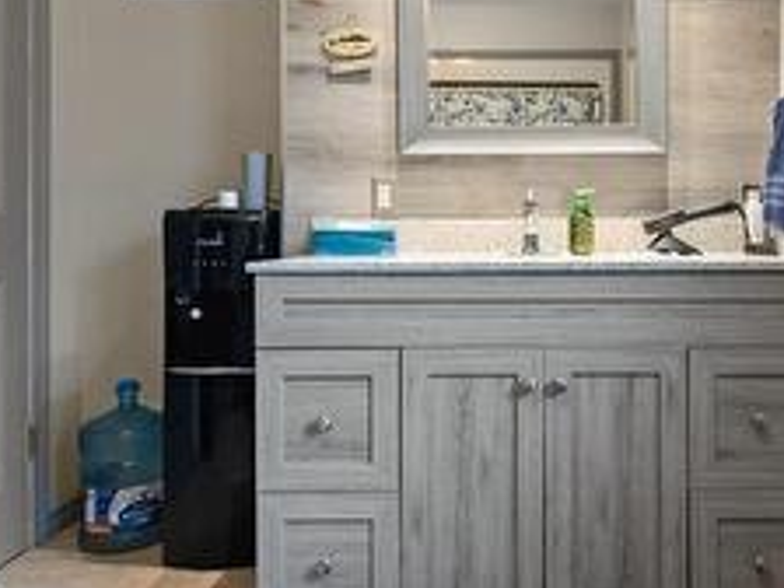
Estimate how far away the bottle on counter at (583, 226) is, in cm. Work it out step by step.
Opposite edges: (582, 187), (581, 256)
Real span ≈ 19.0 cm
Span in the image = √((582 − 581)² + (256 − 187)²) = 69 px
Focal length ≈ 910 px
Depth = focal length × real span ÷ span in the image = 910 × 19.0 ÷ 69 = 250.6 cm
